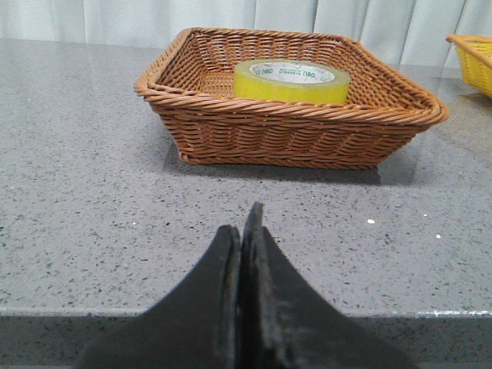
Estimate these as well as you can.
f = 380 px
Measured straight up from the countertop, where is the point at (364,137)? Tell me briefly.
Measured up from the countertop, the point at (364,137) is at 4.0 cm.
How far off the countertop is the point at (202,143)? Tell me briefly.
Measured up from the countertop, the point at (202,143) is at 2.5 cm.
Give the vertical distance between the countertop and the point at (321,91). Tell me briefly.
Measured up from the countertop, the point at (321,91) is at 6.0 cm.
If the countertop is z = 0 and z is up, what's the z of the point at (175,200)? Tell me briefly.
Relative to the countertop, the height of the point at (175,200) is 0.0 cm.
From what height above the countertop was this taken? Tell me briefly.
The camera is 14.7 cm above the countertop.
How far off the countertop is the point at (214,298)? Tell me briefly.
Measured up from the countertop, the point at (214,298) is at 9.3 cm.
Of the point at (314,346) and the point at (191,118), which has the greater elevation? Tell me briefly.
Of the point at (314,346) and the point at (191,118), the point at (314,346) is higher.
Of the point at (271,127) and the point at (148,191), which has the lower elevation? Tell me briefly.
Of the point at (271,127) and the point at (148,191), the point at (148,191) is lower.
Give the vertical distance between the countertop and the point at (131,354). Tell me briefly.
Measured up from the countertop, the point at (131,354) is at 10.0 cm.
